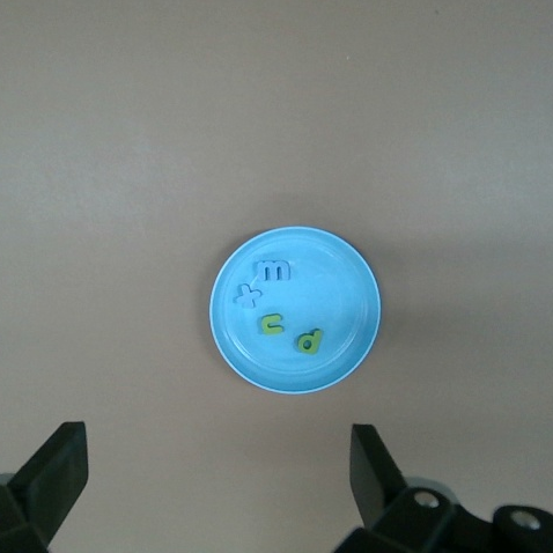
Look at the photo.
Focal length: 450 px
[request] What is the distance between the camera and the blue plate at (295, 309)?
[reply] approximately 21.4 in
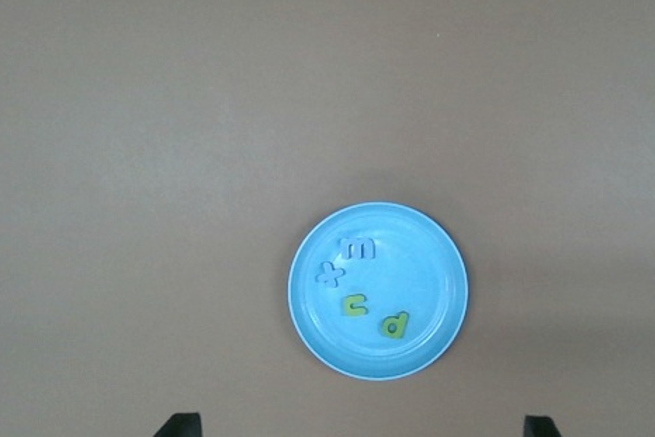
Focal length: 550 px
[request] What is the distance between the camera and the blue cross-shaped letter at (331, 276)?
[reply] approximately 24.5 in
